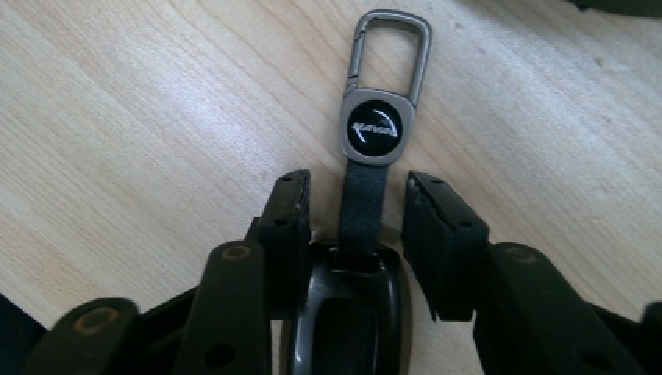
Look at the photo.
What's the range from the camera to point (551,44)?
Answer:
The depth is 9.5 centimeters.
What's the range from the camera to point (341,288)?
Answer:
The depth is 8.5 centimeters.
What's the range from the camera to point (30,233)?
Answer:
The depth is 12.3 centimeters.
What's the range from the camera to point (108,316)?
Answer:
The depth is 5.5 centimeters.
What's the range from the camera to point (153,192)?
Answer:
The depth is 11.5 centimeters.
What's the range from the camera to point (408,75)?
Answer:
The depth is 10.0 centimeters.
